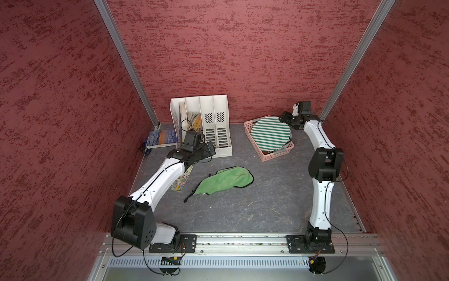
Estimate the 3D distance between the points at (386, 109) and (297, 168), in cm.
48.9
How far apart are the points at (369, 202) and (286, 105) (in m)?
0.69
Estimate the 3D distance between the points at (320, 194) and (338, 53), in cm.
73.3
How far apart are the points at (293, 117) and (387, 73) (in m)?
0.42
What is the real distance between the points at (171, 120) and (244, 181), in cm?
53.4
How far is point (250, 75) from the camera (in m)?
0.97
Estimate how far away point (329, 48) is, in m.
0.86
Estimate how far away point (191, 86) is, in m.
1.03
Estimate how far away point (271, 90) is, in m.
1.06
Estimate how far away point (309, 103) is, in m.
0.86
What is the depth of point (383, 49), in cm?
74.8
